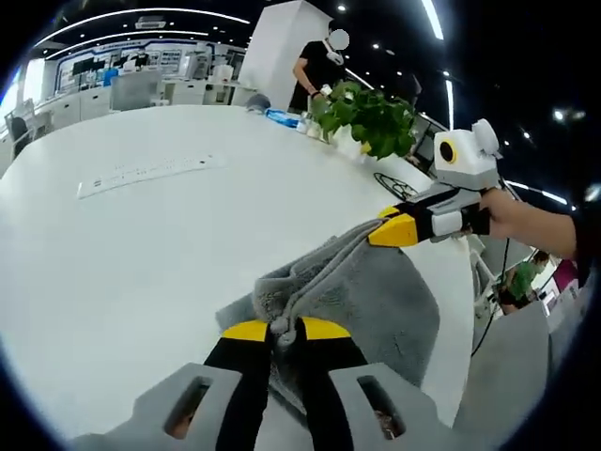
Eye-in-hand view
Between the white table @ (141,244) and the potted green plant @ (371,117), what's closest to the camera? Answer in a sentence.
When the white table @ (141,244) and the potted green plant @ (371,117) are compared by distance to the camera, the closer is the white table.

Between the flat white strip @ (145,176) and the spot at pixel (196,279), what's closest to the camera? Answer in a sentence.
When the flat white strip @ (145,176) and the spot at pixel (196,279) are compared by distance to the camera, the closer is the spot at pixel (196,279).

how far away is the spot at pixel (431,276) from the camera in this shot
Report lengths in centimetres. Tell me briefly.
The spot at pixel (431,276) is at a depth of 30.8cm.

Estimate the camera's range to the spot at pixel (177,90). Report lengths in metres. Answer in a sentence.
The spot at pixel (177,90) lies at roughly 1.607m from the camera.

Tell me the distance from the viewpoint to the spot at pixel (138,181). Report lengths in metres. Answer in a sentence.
The distance between the lens and the spot at pixel (138,181) is 0.233m.

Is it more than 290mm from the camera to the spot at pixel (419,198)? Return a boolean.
false

